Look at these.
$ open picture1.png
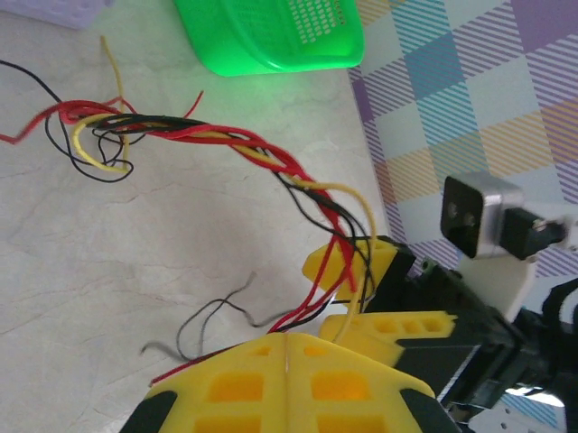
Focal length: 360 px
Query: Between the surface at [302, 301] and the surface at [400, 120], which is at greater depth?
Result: the surface at [400, 120]
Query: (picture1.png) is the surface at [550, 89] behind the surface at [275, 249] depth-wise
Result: yes
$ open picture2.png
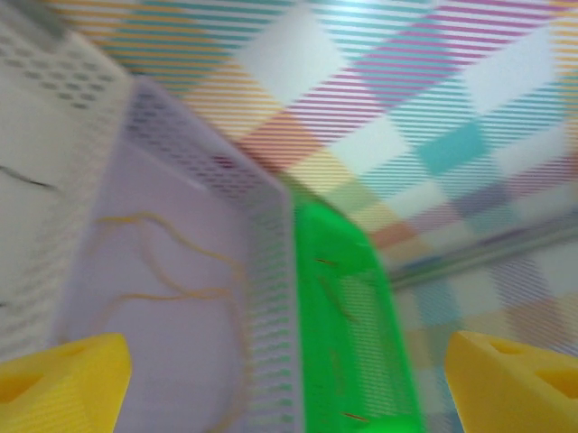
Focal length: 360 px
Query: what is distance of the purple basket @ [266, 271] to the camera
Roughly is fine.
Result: 0.46 meters
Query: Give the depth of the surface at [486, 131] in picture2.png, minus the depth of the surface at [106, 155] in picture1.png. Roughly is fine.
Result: 0.17 meters
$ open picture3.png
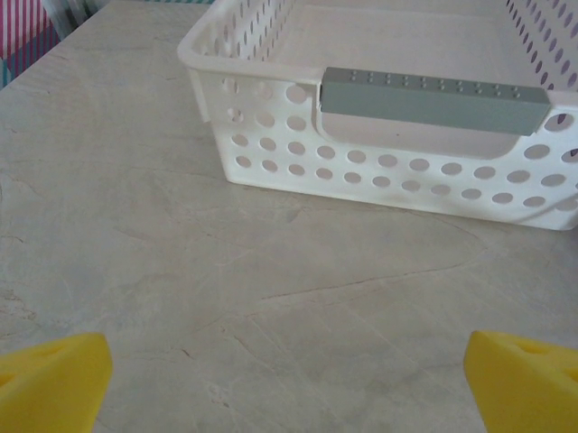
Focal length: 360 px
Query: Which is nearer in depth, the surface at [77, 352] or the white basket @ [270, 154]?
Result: the surface at [77, 352]
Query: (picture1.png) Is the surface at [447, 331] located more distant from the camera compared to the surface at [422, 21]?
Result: no
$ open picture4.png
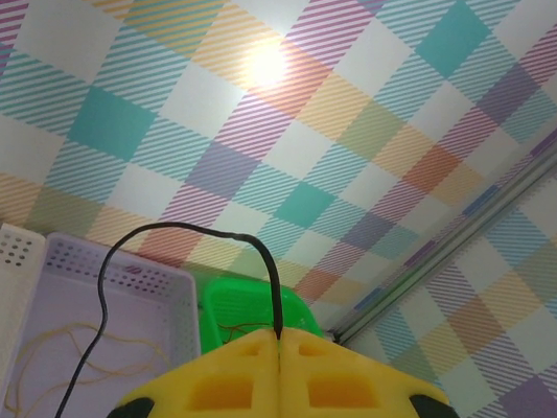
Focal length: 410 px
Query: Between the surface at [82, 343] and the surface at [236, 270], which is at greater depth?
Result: the surface at [236, 270]
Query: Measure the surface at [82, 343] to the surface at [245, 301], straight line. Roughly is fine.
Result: 0.31 meters
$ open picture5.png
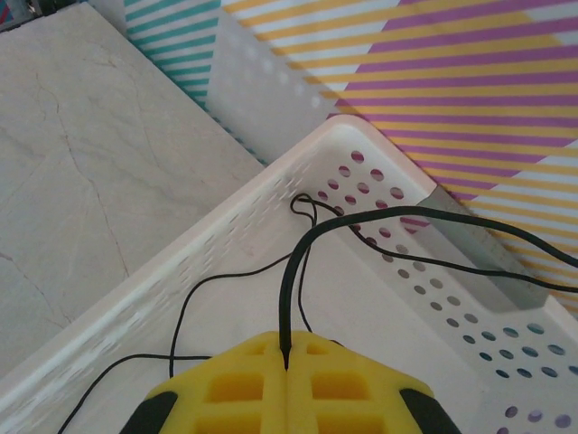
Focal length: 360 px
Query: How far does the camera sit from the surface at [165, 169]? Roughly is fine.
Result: 0.24 meters
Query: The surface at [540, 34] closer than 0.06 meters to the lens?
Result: no
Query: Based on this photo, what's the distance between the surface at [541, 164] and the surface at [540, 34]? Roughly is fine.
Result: 0.05 meters
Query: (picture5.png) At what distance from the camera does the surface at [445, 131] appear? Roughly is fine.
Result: 0.17 meters
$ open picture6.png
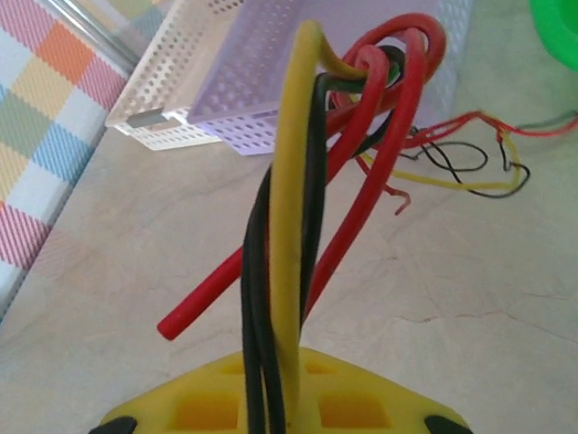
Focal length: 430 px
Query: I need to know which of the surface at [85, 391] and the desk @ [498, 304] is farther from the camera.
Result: the surface at [85, 391]
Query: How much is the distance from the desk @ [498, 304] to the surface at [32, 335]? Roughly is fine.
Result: 0.59 meters
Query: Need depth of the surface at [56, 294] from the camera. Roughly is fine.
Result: 0.60 meters
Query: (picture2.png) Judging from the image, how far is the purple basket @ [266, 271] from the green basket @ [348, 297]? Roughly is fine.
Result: 0.27 meters
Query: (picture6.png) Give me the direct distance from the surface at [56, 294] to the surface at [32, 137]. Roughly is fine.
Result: 0.32 meters
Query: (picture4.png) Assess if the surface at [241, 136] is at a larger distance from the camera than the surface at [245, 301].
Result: no
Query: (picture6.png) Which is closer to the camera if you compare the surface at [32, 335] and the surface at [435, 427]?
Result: the surface at [435, 427]
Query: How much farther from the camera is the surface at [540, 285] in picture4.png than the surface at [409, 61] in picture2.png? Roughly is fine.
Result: 0.40 meters
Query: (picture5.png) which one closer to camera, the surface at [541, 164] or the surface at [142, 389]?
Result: the surface at [541, 164]
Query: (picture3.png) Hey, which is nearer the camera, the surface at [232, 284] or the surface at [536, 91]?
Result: the surface at [536, 91]
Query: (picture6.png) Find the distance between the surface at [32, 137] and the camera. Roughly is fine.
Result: 0.75 meters
